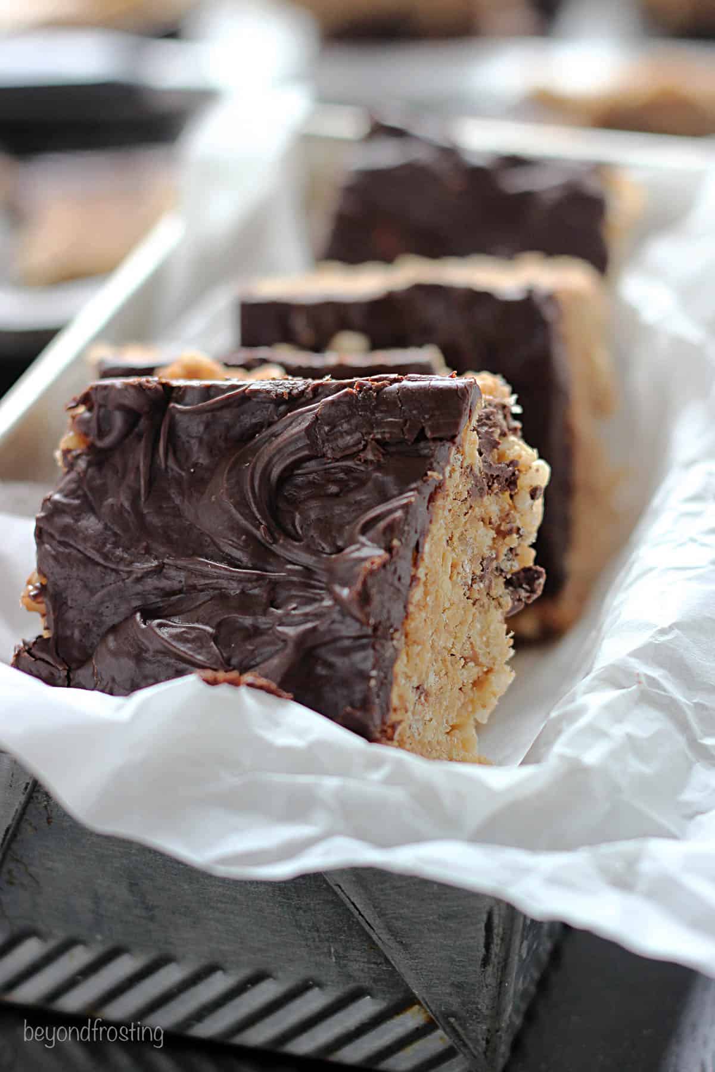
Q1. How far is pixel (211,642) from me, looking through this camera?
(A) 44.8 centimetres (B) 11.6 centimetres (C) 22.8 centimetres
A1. C

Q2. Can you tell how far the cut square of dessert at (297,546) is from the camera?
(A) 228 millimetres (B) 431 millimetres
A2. A

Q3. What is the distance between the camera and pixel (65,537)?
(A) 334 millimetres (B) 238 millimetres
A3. B

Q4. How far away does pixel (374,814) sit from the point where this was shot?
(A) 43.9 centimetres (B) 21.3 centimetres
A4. B

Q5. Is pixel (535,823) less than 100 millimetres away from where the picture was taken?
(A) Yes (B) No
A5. B

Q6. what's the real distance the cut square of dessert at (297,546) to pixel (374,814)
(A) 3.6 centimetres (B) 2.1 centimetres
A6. A

